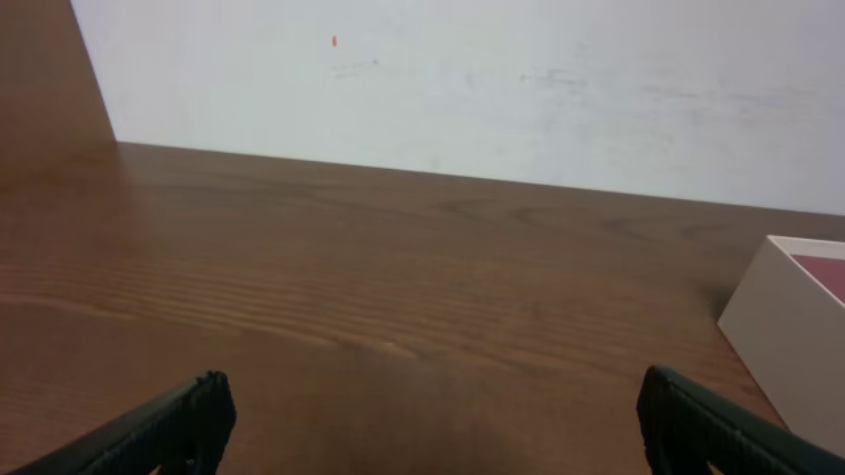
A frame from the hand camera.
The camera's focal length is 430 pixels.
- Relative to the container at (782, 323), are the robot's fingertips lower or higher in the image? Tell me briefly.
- In the image, the robot's fingertips appear lower than the container at (782, 323).
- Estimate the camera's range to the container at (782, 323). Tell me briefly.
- Approximately 11.4in.
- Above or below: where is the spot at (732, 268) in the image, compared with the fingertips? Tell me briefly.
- In the image, the spot at (732, 268) is above the fingertips.
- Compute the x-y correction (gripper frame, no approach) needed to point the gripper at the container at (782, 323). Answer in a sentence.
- You'd move 9.6in right and 4.3in down.
